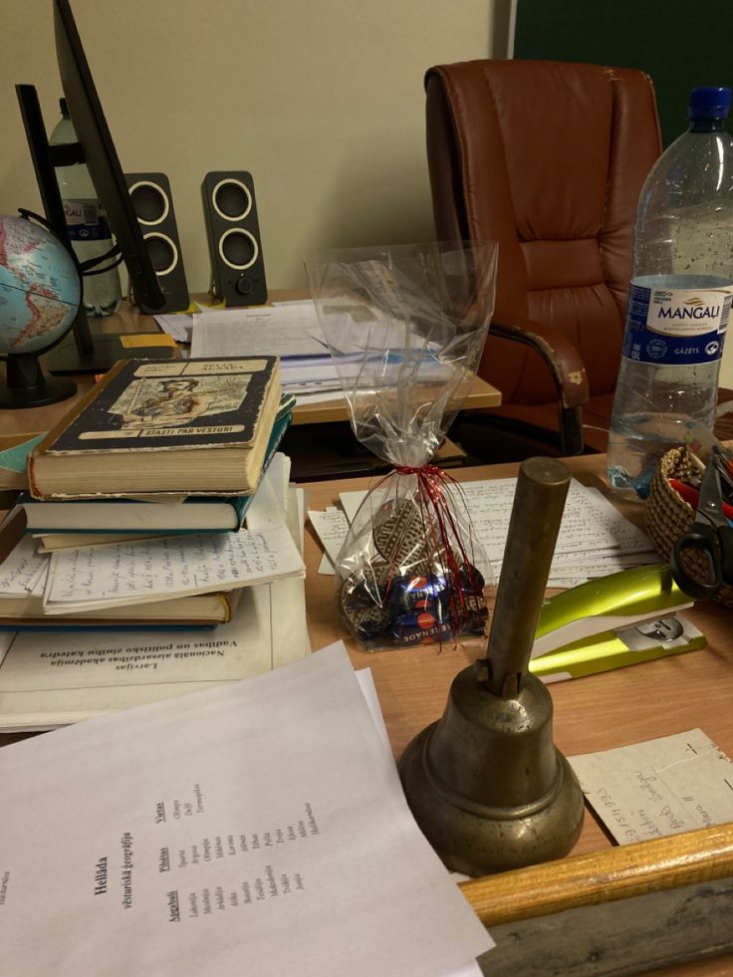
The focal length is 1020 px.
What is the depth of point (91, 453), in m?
0.600
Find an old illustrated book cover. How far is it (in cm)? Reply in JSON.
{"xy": [162, 430], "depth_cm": 62.5}
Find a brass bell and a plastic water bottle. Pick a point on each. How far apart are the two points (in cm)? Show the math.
Brass bell: pixel (503, 718), depth ~ 49.3 cm
Plastic water bottle: pixel (87, 224), depth ~ 132.7 cm
Gap in the image plane ~ 62.6 cm
Depth gap = 132.7 - 49.3 = 83.4 cm
Distance = sqrt(gap in the image plane**2 + depth gap**2) = sqrt(62.6**2 + 83.4**2) = 104.3 cm
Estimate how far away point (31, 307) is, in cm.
96.5
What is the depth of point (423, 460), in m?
0.664
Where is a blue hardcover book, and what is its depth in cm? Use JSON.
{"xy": [148, 510], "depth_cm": 61.7}
